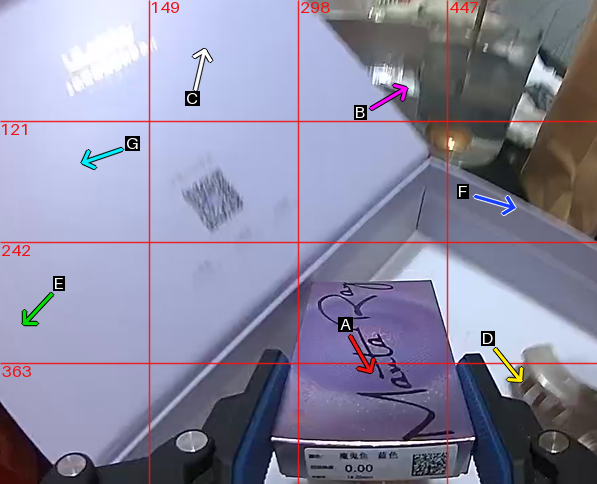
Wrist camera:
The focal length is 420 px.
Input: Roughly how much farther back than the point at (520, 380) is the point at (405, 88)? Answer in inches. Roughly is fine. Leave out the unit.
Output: 3
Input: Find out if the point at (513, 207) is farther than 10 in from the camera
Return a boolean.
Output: false
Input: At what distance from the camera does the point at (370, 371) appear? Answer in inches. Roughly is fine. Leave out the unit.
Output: 4
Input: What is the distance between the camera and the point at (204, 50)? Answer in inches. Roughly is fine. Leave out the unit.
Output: 7
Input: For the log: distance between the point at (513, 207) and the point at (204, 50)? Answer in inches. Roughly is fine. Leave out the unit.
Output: 7
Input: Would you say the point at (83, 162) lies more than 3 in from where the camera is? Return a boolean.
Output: true
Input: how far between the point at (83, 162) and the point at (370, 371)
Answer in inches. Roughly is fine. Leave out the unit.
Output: 5
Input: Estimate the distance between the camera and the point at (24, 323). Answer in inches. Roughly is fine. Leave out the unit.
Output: 5
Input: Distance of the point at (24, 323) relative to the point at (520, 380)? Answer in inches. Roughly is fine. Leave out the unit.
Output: 8
